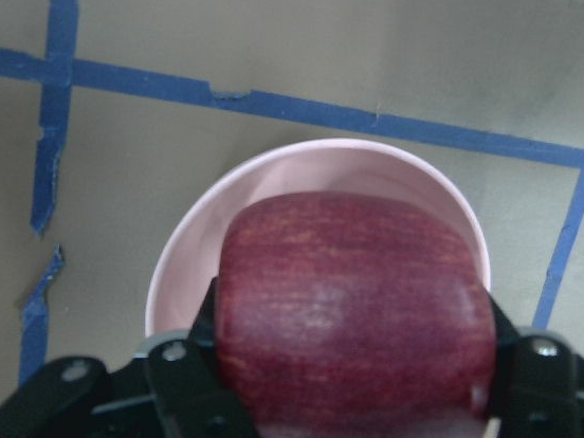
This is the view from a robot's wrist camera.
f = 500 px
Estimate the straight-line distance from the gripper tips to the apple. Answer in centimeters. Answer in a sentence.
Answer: The apple sits 5.0 cm from the gripper's fingertips.
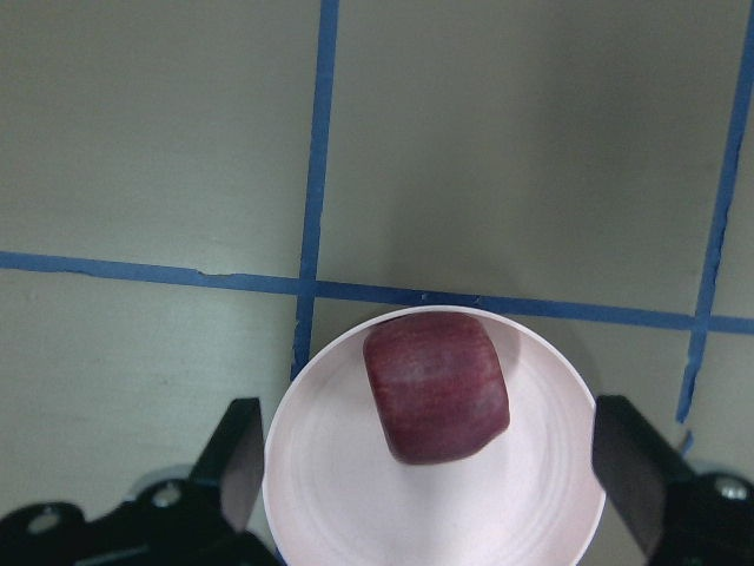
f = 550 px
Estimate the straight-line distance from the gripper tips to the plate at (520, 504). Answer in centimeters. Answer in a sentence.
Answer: The plate sits 21.9 cm from the gripper's fingertips.
